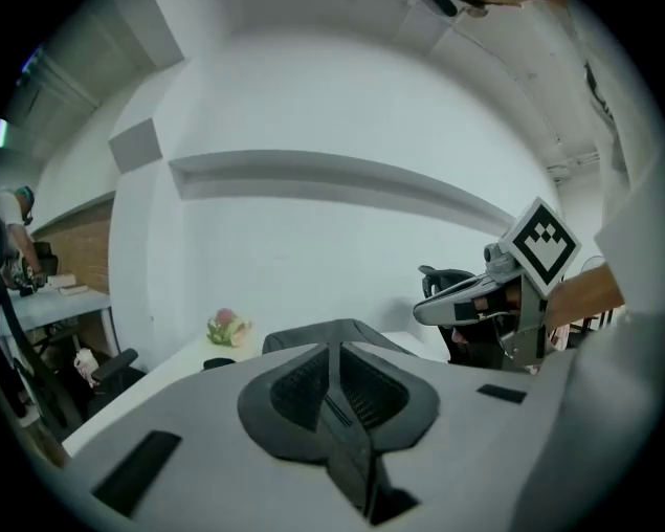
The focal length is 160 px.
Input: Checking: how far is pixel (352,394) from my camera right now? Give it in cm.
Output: about 8.7 centimetres
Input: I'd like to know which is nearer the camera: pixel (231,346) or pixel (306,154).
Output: pixel (231,346)
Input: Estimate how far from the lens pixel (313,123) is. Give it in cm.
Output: about 54.9 centimetres
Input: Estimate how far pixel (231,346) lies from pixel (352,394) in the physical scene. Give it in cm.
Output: about 47.7 centimetres
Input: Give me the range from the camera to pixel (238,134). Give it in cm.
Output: about 50.2 centimetres
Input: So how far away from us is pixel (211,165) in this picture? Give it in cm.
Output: about 58.4 centimetres
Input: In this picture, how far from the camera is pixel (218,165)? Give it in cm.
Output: about 59.9 centimetres
